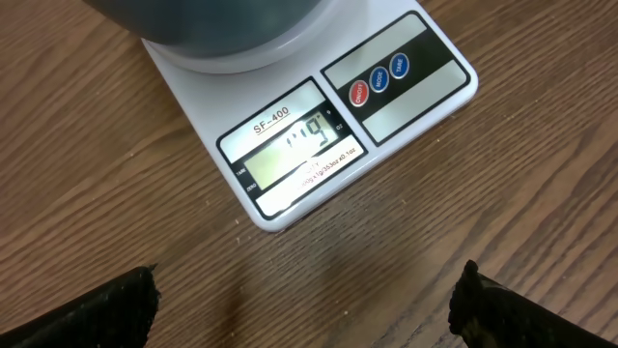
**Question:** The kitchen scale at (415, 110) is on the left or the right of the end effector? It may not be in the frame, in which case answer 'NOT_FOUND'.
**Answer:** right

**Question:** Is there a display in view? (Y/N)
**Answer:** Y

